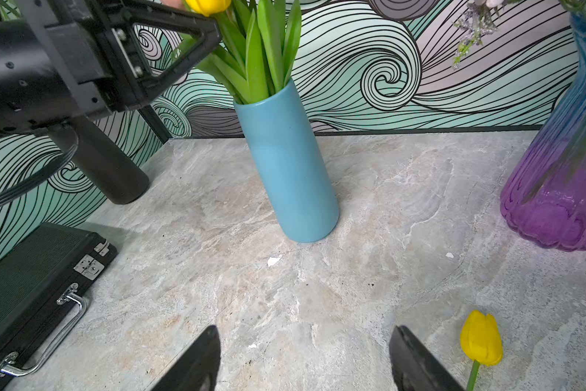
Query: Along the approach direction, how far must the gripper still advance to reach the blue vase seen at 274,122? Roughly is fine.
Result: 21 centimeters
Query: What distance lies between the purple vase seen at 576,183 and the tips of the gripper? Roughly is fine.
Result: 31 centimeters
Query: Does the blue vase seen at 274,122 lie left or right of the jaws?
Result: left
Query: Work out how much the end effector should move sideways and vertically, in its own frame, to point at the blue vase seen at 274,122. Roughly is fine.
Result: 3 centimeters to the left, 4 centimeters up
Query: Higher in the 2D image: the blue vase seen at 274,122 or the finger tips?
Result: the blue vase seen at 274,122
